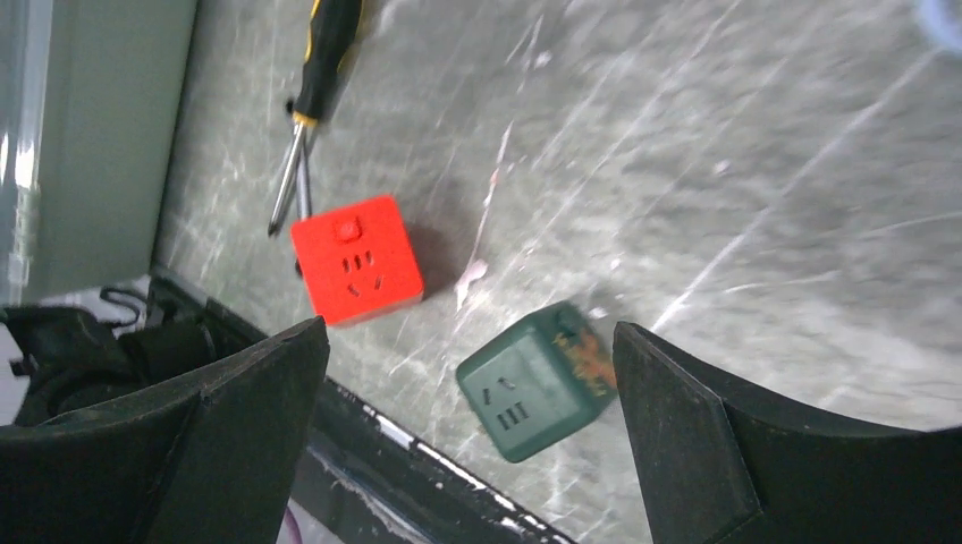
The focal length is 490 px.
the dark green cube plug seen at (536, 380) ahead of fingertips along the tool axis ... 2.5 cm
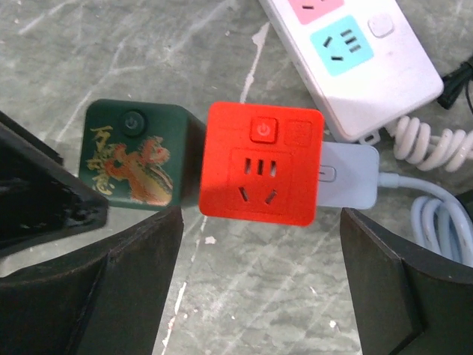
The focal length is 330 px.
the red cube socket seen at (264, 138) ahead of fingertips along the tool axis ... 3.6 cm
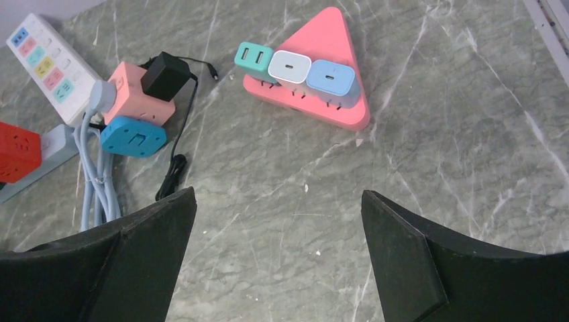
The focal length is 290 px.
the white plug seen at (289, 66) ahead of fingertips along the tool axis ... 16.2 cm
